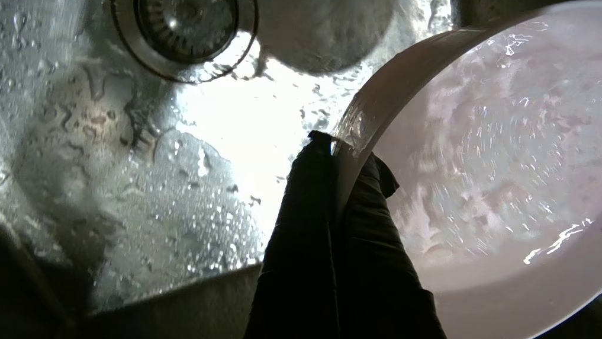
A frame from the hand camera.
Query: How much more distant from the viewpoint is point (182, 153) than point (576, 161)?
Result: approx. 230 millimetres
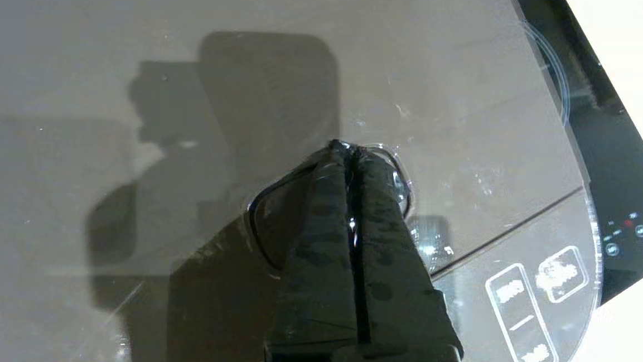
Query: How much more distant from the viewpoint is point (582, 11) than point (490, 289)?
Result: approx. 278 millimetres
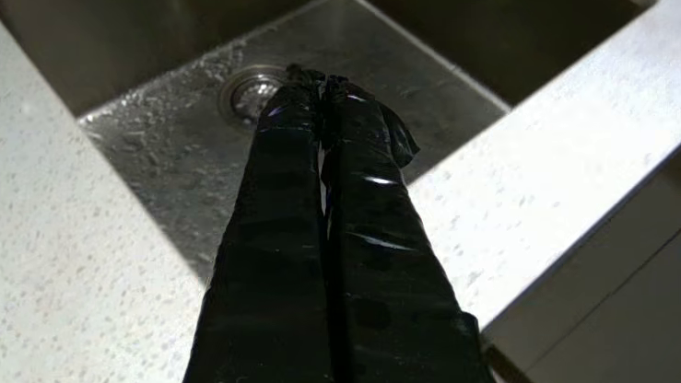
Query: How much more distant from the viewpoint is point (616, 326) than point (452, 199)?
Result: approx. 506 millimetres
